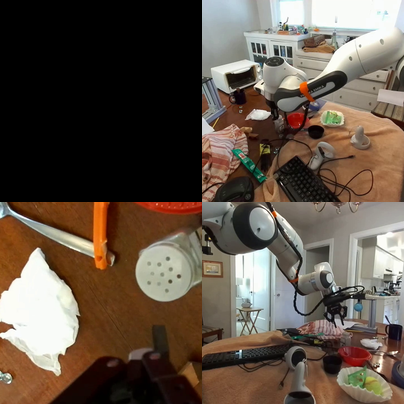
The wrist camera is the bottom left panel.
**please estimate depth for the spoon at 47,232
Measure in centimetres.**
33.2 centimetres

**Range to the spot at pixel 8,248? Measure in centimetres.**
38.4 centimetres

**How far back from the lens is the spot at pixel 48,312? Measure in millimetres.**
368 millimetres

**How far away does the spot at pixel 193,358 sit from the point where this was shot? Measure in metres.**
0.315 metres

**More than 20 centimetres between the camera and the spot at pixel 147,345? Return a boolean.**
true

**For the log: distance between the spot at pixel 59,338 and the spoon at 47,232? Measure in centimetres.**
13.4 centimetres

